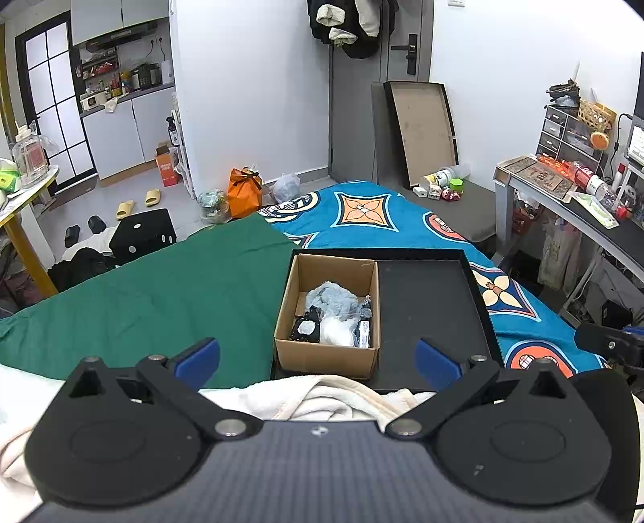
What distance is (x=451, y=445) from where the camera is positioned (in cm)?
5.0

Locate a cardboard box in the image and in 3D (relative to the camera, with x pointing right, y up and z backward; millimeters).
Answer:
(326,355), at (10, -116, -389)

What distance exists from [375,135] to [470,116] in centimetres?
41.9

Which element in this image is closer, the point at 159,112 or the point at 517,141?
the point at 517,141

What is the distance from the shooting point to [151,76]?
6.088 feet

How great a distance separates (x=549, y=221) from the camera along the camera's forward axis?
0.71 metres

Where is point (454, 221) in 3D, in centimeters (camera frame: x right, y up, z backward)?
(39.4, 13.8, -80.4)

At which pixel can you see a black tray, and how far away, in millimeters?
[435, 305], 538 millimeters

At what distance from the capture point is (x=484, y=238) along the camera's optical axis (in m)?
0.74

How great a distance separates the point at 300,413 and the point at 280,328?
122 mm

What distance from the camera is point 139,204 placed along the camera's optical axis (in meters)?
1.72

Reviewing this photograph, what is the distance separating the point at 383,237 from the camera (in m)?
0.71

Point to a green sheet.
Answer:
(153, 293)

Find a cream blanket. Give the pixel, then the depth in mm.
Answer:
(322,398), 354 mm

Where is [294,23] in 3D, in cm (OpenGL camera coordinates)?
(-13.0, 128.2, -117.6)

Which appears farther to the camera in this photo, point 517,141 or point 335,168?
point 335,168

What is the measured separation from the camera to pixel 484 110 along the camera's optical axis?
0.86m

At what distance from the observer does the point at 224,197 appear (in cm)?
147.7

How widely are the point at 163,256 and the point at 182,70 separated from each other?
107.7 centimetres

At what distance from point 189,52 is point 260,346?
141.1 centimetres

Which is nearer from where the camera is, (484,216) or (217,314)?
(217,314)
